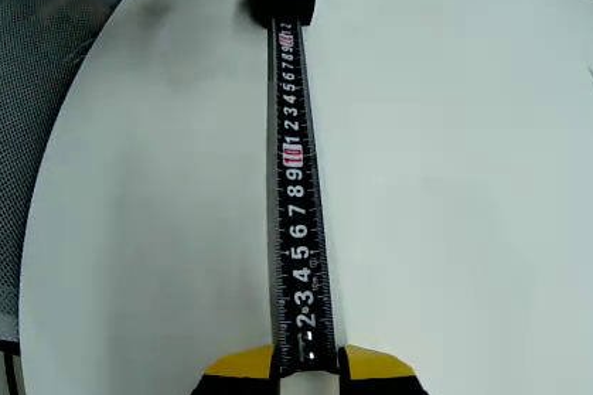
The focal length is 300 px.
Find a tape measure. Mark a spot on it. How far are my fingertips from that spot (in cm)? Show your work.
Where the fingertips would meet: pixel (318, 343), depth ≈ 12.5 cm
Tape measure: pixel (304, 331), depth ≈ 10.9 cm
Forward = object depth − fingertip depth = 10.9 − 12.5 = -1.6 cm
Right of the fingertips ≈ -0.6 cm
Down from the fingertips ≈ -1.3 cm
Straight-line distance = √(forward² + right² + down²) = √((-1.6)² + (-0.6)² + (-1.3)²) = 2.1 cm
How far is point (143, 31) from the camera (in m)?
0.211
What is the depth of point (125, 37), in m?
0.210
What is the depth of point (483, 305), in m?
0.129
